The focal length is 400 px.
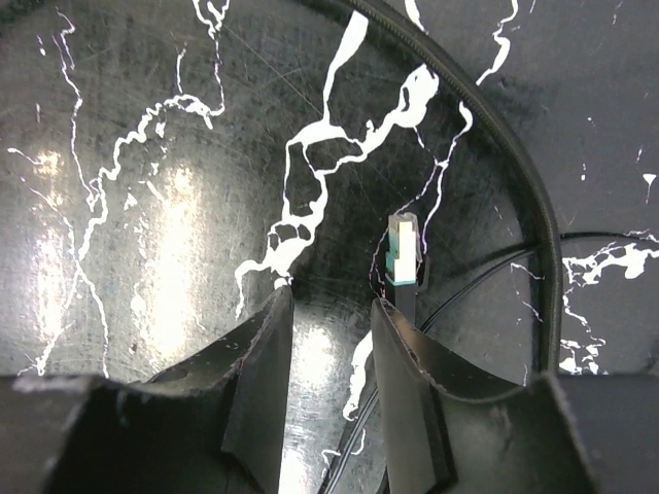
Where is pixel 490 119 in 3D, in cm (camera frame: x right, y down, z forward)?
(5.2, -4.4, 13.3)

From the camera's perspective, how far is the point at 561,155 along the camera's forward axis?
13.6cm

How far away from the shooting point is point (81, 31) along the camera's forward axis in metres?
0.13

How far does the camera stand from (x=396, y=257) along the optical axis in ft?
0.47

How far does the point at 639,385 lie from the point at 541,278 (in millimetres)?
127

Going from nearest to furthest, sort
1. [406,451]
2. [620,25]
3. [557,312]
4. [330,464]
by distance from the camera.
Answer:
[406,451]
[620,25]
[557,312]
[330,464]

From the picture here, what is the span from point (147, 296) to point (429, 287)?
4.33 inches

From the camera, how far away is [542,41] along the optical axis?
0.414 ft

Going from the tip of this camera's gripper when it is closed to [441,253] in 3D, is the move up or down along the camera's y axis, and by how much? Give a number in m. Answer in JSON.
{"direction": "up", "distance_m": 0.019}

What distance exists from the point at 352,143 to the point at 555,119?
0.222 ft

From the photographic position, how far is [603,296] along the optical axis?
14.9 cm

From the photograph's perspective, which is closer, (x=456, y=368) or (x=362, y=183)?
(x=456, y=368)

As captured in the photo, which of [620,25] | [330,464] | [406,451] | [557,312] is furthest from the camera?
[330,464]

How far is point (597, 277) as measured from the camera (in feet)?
0.48

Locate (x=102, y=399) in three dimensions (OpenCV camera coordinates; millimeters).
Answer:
(-22, 14, 37)

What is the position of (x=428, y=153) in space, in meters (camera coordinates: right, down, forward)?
(0.033, -0.033, 0.138)

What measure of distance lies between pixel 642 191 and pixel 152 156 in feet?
0.56

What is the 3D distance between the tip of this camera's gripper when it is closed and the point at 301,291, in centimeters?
1.3

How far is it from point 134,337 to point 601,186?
7.31 inches

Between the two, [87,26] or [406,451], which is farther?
[87,26]

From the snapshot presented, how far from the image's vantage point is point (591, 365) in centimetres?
15.8

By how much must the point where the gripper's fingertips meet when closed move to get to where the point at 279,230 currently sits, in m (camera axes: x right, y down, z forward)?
(-0.018, -0.027, -0.001)

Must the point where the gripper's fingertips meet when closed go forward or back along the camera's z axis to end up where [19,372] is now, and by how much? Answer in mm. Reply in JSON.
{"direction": "forward", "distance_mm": 23}

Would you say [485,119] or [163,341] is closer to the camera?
[485,119]

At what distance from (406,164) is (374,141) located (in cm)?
1.4

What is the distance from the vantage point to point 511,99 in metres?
0.13

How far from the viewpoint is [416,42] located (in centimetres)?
12.8
